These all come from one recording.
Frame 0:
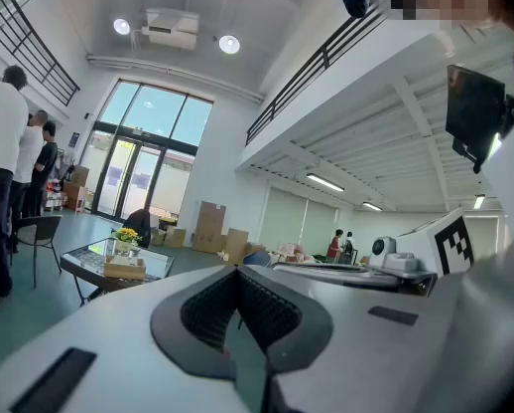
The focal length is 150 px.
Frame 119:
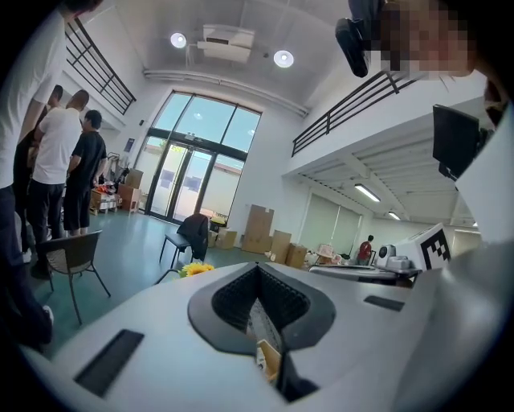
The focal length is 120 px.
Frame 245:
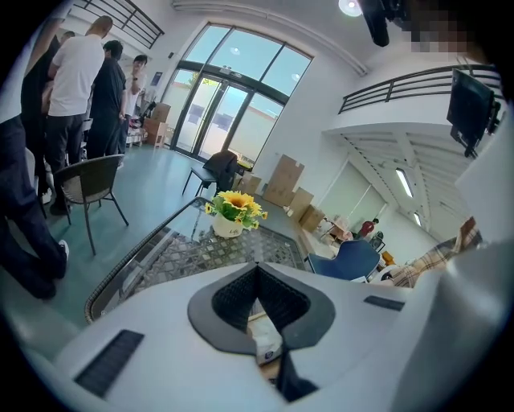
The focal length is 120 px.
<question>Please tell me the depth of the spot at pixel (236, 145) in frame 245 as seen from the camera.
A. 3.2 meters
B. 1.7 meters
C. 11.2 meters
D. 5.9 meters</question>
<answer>A</answer>
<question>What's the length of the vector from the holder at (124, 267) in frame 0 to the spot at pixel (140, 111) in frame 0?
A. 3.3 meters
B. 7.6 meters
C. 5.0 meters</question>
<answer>C</answer>
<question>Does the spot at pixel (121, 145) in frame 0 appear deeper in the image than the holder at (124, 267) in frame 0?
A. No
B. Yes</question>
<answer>B</answer>
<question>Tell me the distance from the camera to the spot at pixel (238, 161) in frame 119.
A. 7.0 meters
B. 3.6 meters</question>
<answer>B</answer>
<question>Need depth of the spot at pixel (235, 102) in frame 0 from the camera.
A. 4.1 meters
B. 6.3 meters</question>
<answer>A</answer>
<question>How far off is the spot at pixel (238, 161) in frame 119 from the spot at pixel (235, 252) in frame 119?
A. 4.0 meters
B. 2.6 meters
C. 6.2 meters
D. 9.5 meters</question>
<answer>B</answer>
